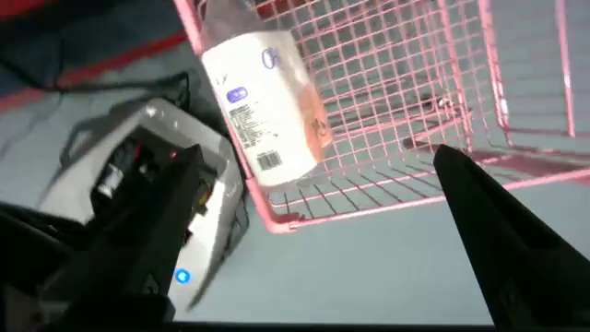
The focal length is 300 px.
Distance of the white pack at column 263, row 110 from the lens? Report lengths in centimetres.
32.2
Check: pixel column 218, row 307 nearer than 200 cm to camera? Yes or no?
yes
depth of pixel column 407, row 276
Report lengths in centimetres.
113.2
Range to pixel column 403, row 275? Report lengths in centimetres.
112.9
How far is pixel column 136, row 148 from where the picture was taken? Report lengths in centimetres.
87.9
